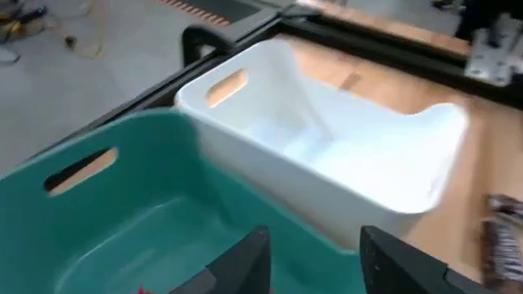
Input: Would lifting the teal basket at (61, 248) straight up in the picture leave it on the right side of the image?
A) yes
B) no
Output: B
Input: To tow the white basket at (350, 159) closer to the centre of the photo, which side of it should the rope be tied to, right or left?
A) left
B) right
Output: A
